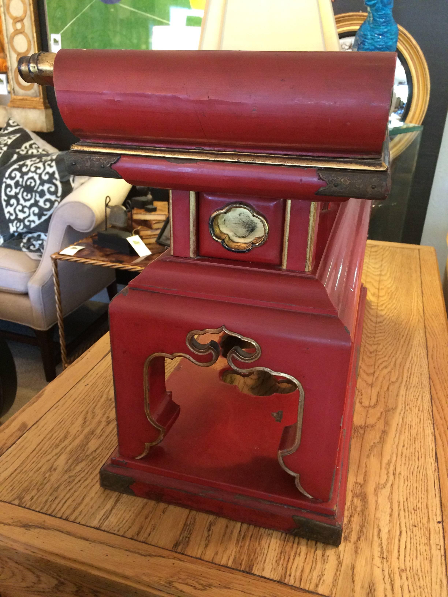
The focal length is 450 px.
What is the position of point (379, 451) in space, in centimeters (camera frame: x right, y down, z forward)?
(23, 23, 68)

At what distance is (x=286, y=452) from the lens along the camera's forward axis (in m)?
0.53

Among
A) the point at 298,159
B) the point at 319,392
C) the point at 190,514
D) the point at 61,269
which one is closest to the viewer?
the point at 298,159

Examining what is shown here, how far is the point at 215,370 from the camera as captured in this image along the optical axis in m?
0.82

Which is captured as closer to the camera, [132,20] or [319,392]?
[319,392]

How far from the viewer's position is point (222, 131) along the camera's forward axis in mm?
402

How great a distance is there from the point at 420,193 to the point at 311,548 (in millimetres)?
2017

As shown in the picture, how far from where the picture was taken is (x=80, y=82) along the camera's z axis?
16.3 inches

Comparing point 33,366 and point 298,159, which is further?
point 33,366

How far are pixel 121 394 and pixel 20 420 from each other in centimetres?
25

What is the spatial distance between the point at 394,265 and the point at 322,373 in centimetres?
108

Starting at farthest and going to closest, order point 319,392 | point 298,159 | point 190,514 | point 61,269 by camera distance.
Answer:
point 61,269
point 190,514
point 319,392
point 298,159

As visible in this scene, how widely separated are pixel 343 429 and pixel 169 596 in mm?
311

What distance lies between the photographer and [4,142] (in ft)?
7.37

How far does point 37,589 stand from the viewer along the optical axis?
0.54 meters

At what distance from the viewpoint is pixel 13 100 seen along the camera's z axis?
2498mm

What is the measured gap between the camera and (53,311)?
1900 mm

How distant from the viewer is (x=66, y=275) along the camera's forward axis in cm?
191

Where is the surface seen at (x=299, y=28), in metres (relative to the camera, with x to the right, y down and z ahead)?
(0.09, -0.31, 0.51)

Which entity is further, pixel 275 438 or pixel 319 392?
pixel 275 438

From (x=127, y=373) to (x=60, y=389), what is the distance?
0.30 meters

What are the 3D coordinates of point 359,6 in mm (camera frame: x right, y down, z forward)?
(578, -1247, 1935)

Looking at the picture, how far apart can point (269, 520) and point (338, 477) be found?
0.11 m
